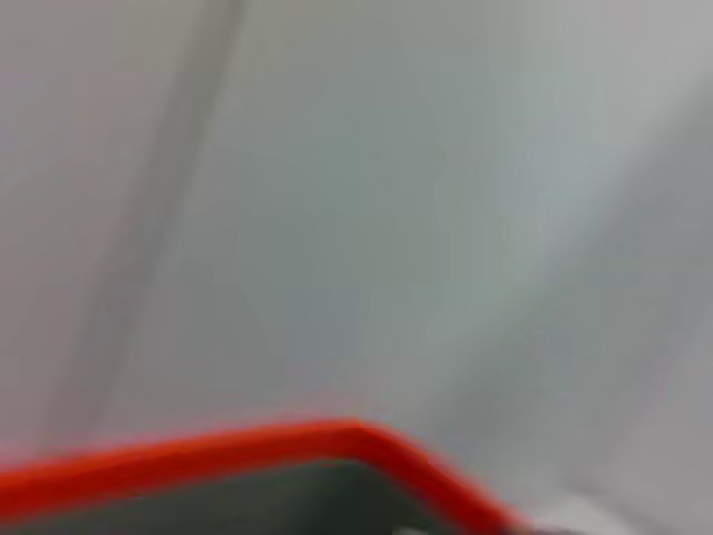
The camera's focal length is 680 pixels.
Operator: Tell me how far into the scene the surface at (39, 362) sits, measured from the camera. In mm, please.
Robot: 277
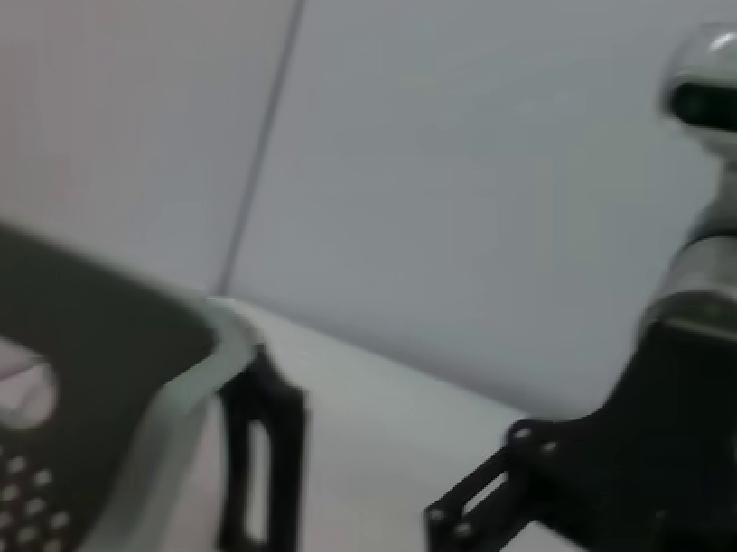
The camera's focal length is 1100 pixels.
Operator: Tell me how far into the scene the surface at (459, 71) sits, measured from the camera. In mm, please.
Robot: 889
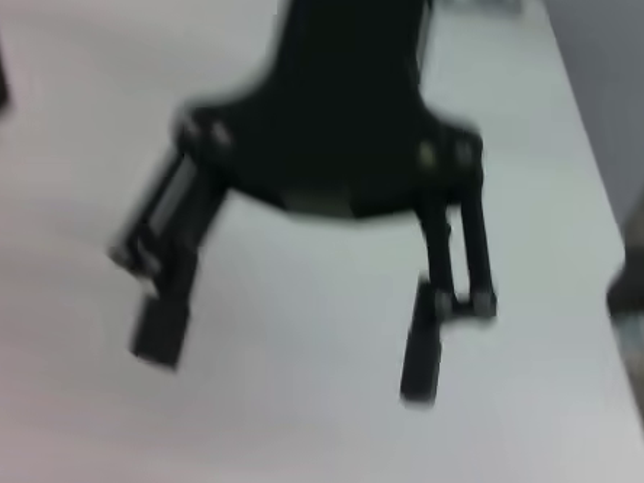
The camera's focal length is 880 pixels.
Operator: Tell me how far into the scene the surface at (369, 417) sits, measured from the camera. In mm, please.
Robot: 389
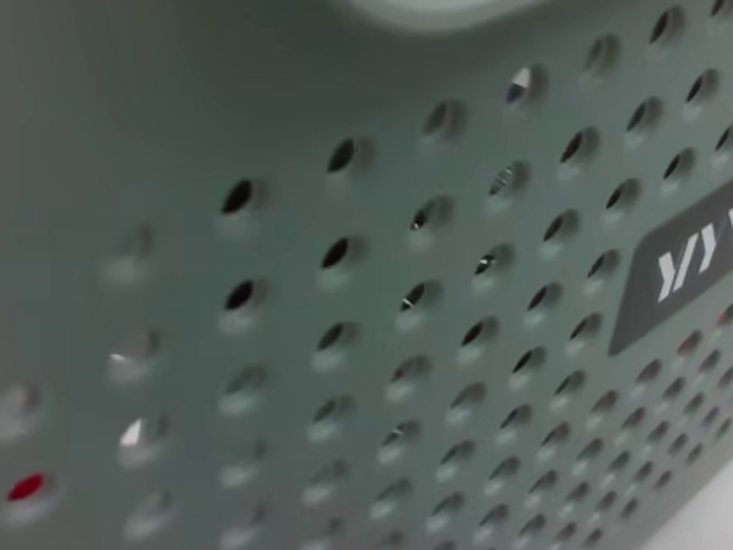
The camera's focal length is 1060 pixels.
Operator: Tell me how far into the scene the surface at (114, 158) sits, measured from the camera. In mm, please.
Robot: 71
